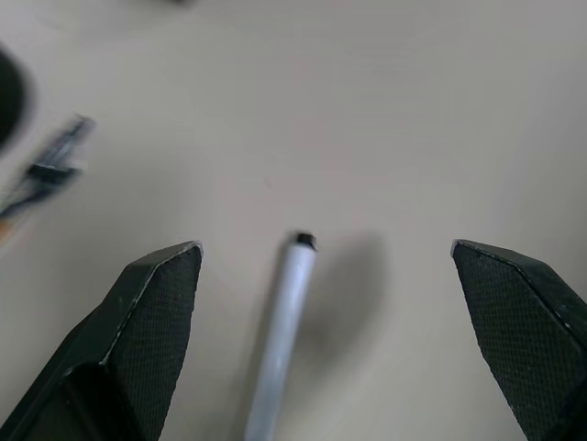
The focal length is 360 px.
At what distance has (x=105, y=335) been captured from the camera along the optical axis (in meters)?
0.059

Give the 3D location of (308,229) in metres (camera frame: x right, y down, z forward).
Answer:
(0.005, 0.003, 0.136)

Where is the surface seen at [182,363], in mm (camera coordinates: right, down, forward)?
(-26, 33, 82)

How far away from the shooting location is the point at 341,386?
121 mm

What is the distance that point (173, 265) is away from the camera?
8.2 cm

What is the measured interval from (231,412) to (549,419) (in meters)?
0.092

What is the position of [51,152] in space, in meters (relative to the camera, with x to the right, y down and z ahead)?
(-0.106, -0.030, 0.155)

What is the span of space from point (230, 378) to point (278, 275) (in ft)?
0.128

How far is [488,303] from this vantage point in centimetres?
8.4

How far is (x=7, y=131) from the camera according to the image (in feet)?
0.512

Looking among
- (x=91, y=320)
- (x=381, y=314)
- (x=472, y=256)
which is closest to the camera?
(x=91, y=320)

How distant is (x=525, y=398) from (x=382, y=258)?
65 mm

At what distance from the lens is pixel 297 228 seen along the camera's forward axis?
13.6 cm

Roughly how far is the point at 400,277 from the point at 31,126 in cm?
16.9

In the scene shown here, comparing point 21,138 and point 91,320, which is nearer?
point 91,320

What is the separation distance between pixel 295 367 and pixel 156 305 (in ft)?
0.225

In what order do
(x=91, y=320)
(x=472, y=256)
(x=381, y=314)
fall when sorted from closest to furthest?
1. (x=91, y=320)
2. (x=472, y=256)
3. (x=381, y=314)

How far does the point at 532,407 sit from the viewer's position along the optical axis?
0.068 meters

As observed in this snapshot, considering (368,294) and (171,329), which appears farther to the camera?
(368,294)

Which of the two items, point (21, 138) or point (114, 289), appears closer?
point (114, 289)

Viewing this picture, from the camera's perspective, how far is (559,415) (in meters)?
0.062

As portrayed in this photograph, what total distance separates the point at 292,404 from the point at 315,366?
0.58 inches

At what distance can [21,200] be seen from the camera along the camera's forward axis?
14.9 centimetres
